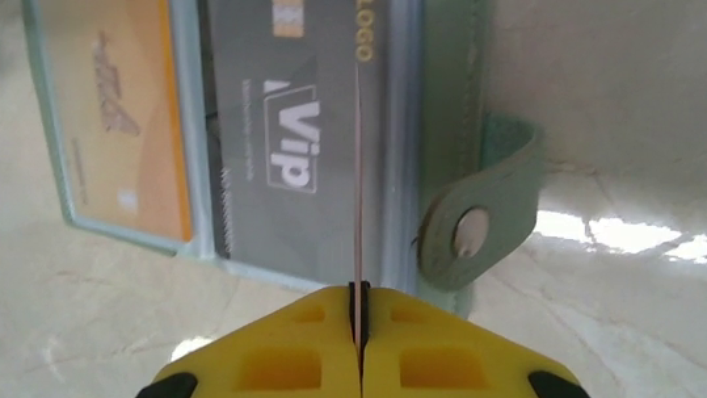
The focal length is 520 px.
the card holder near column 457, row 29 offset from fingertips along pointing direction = 51 mm
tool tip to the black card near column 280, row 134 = 61 mm
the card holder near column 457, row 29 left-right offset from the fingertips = right: 23 mm
